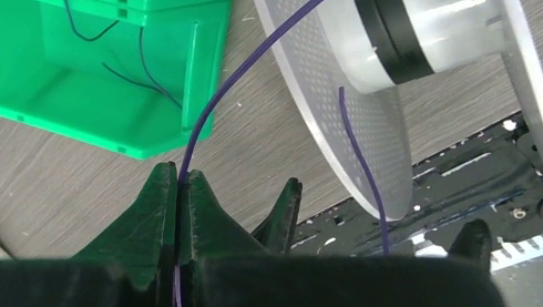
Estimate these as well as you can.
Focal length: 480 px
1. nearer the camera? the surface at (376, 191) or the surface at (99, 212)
surface at (376, 191)
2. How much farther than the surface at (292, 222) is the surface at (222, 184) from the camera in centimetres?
25.7
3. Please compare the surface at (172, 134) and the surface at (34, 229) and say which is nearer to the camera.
surface at (172, 134)
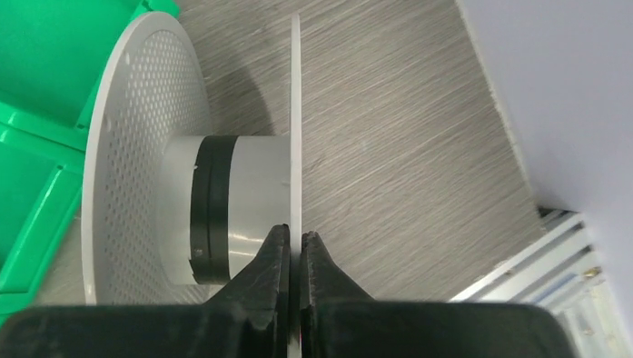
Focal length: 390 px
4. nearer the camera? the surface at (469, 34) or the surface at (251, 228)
surface at (251, 228)
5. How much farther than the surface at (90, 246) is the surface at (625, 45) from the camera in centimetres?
18.2
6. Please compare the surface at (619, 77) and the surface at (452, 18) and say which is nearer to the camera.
surface at (619, 77)
